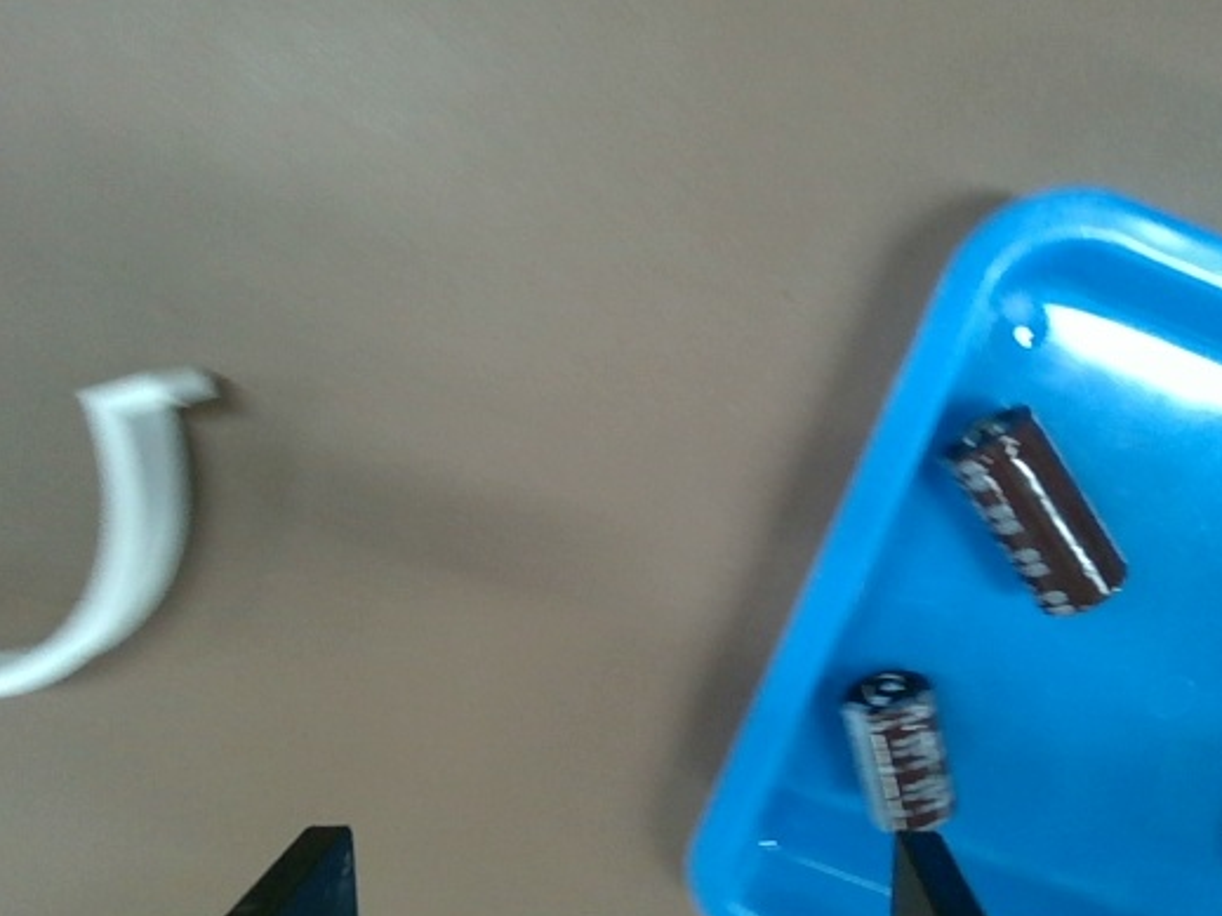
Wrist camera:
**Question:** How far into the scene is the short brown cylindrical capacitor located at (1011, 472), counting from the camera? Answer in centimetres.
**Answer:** 26.4

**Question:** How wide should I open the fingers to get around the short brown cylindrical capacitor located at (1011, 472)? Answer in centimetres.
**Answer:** 2.6

